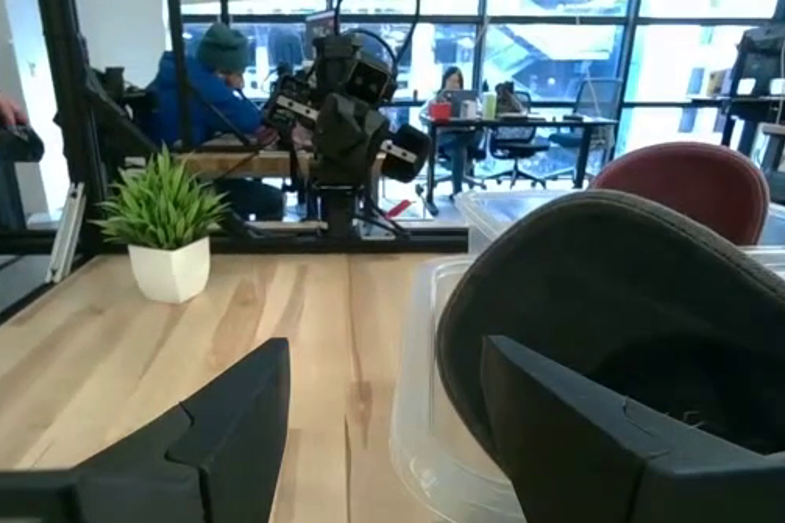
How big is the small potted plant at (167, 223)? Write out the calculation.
Real size ≈ 15.4 cm
Endpoints: (131, 170), (206, 281)
Size in pixels = sqrt((206 - 131)^2 + (281 - 170)^2) = 134 px
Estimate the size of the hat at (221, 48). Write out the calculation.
Real size ≈ 20.3 cm
Endpoints: (202, 38), (245, 62)
Size in pixels = sqrt((245 - 202)^2 + (62 - 38)^2) = 49 px
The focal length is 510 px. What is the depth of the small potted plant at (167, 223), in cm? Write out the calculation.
Depth = focal length * real size / size in pixels = 510 * 15.4 / 134 = 58.6 cm
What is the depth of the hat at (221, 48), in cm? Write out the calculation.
Depth = focal length * real size / size in pixels = 510 * 20.3 / 49 = 211.3 cm
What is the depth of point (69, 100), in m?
0.69
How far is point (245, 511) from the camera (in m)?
0.07
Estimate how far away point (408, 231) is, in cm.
80.2
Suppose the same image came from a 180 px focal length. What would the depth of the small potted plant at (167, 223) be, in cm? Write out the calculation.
Depth = focal length * real size / size in pixels = 180 * 15.4 / 134 = 20.7 cm
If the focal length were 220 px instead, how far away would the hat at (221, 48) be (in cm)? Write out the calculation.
Depth = focal length * real size / size in pixels = 220 * 20.3 / 49 = 91.1 cm
